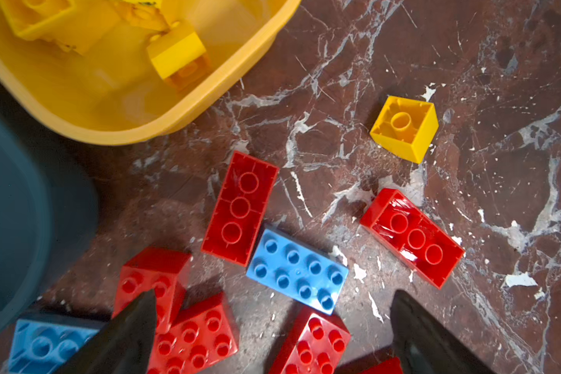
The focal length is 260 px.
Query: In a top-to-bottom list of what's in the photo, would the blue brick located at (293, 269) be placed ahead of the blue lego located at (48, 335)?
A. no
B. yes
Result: B. yes
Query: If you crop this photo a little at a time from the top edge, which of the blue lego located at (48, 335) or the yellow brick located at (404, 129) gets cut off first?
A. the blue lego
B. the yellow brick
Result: B. the yellow brick
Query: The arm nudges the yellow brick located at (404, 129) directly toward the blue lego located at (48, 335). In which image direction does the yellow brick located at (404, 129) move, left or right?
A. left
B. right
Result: A. left
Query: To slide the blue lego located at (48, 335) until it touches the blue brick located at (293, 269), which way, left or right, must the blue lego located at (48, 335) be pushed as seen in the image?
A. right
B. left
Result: A. right
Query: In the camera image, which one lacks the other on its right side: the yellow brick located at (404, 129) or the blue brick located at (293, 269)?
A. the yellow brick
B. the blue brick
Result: A. the yellow brick
